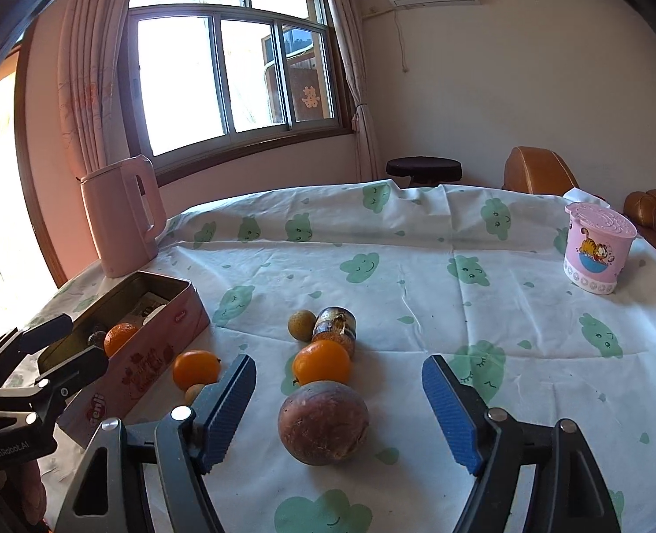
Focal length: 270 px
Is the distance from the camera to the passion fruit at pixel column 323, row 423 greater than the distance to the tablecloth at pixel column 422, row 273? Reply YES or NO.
NO
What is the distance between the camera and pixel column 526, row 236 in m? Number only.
0.294
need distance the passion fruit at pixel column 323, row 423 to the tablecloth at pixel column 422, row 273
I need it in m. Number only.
0.212
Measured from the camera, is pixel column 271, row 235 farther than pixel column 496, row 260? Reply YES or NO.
YES
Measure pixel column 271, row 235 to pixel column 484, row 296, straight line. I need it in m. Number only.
0.319
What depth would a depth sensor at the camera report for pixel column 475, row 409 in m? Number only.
0.067
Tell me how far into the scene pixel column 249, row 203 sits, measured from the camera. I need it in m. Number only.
0.454
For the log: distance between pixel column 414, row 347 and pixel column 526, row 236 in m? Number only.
0.251
